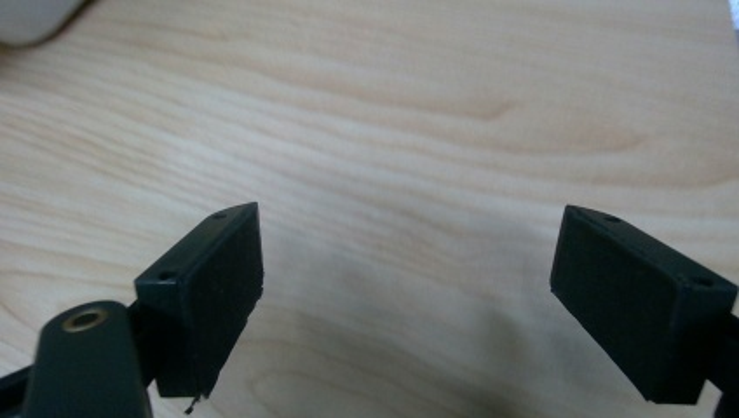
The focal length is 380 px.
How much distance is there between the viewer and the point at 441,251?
0.129 m

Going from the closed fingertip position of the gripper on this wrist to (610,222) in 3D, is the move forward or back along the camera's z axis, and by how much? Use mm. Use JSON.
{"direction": "back", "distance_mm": 30}

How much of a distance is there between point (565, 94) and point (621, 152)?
3.3 cm

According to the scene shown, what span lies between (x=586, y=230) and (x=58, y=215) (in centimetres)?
17.1

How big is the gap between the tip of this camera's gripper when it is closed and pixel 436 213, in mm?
28

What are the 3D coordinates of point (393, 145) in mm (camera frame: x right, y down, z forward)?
(9, -25, 149)

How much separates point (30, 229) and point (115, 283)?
0.042 meters

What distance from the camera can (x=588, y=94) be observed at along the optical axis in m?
0.160

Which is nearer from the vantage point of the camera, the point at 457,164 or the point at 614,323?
the point at 614,323

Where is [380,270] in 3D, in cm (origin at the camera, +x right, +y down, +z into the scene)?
(0.4, 2.1, 12.7)

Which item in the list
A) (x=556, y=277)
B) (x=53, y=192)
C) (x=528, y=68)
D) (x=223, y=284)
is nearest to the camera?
(x=223, y=284)

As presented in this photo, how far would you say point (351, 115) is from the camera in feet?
0.513

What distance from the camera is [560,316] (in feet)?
0.390

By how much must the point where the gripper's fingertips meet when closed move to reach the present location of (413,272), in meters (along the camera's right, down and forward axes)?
(0.006, 0.015, 0.013)

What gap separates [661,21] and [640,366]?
186 millimetres

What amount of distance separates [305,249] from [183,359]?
0.067 m

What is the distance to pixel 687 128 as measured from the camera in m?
0.152

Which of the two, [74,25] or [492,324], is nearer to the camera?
[492,324]

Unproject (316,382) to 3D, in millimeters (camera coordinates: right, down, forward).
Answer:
(-16, 52, 112)

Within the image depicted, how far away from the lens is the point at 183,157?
0.486 feet

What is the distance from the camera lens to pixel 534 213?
13.5cm

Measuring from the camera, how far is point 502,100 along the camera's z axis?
0.160 m

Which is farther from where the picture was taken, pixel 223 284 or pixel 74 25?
pixel 74 25

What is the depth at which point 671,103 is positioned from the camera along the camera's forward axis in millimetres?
157

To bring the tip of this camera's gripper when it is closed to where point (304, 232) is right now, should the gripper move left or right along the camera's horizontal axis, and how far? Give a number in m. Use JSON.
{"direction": "left", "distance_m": 0.032}

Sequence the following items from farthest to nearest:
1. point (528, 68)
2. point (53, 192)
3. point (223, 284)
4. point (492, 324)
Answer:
1. point (528, 68)
2. point (53, 192)
3. point (492, 324)
4. point (223, 284)

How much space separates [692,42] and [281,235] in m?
0.204
